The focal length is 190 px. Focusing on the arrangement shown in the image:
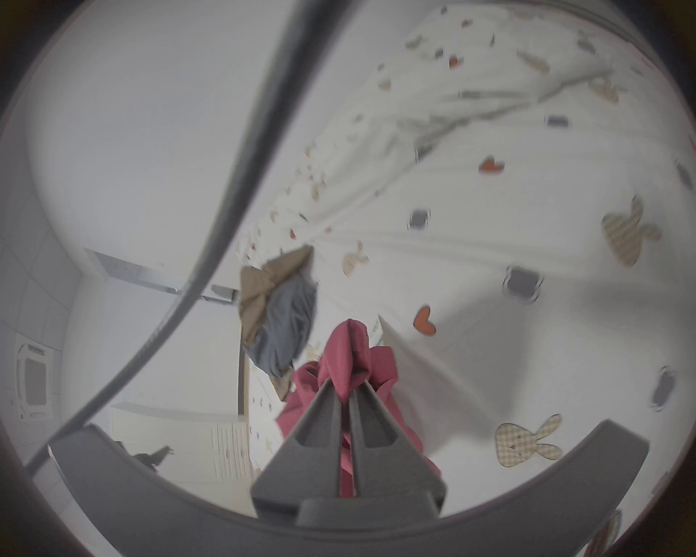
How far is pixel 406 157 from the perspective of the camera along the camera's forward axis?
331 millimetres

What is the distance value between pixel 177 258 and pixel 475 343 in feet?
7.210

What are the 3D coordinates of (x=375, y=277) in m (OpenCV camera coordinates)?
(0.054, -0.001, 0.356)

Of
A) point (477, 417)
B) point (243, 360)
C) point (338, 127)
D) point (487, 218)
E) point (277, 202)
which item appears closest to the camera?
point (477, 417)

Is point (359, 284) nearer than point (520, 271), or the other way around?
point (520, 271)

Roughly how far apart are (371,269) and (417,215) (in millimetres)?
134

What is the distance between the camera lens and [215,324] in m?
2.593

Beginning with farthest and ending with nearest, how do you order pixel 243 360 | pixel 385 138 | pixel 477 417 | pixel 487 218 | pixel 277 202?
pixel 243 360 → pixel 277 202 → pixel 385 138 → pixel 487 218 → pixel 477 417

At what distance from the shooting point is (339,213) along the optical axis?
1.671 feet

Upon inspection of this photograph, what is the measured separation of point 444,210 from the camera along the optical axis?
0.266 meters

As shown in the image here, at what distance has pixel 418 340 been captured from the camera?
0.256 metres

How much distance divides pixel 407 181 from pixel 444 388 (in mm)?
361

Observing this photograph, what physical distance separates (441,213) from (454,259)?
0.266 ft

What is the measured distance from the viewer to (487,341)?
184 mm

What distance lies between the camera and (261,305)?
1.715ft

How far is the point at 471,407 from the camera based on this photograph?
0.567 ft

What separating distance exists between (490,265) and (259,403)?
987 millimetres

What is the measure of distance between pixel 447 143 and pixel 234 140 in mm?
928

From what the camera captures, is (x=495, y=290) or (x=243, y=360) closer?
(x=495, y=290)

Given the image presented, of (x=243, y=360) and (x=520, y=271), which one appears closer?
(x=520, y=271)

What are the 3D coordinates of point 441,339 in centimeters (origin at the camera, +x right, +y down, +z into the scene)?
(12.6, 8.2, 23.0)

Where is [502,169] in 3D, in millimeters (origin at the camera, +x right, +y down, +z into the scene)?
(218, -152, 193)

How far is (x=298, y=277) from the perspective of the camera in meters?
0.568
